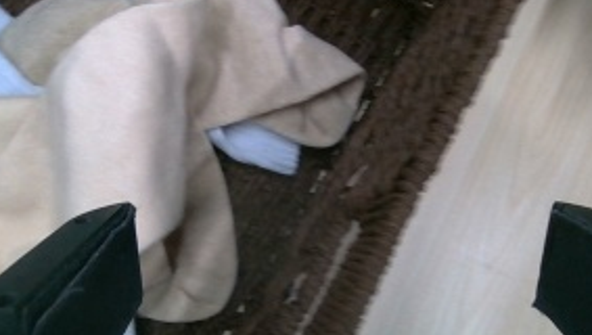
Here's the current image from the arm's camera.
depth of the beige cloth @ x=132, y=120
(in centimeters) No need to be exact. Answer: approximately 17 cm
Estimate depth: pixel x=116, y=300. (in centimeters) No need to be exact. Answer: approximately 8 cm
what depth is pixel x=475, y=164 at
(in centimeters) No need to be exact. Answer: approximately 28 cm
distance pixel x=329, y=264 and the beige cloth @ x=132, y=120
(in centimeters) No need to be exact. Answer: approximately 9 cm
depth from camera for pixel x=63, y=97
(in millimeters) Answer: approximately 165 mm
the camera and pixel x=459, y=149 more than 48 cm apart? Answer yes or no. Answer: no
